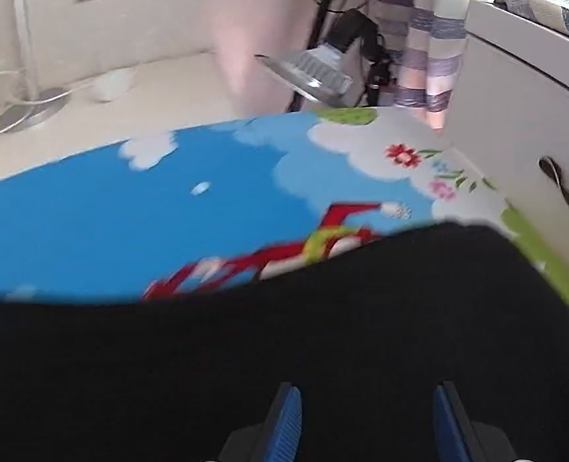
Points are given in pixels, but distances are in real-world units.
Operator: Give me the direct distance from pixel column 28, row 427 to pixel column 32, row 143.
Robot: roughly 0.508m
Operator: Of pixel column 256, row 225 and pixel column 28, row 427, which one is farther from the camera?
Robot: pixel column 256, row 225
Operator: Who is nearer to the camera, pixel column 386, row 127 or pixel column 32, row 143?
Robot: pixel column 386, row 127
Operator: How far does the camera sit from pixel column 118, row 120?
Robot: roughly 0.561m
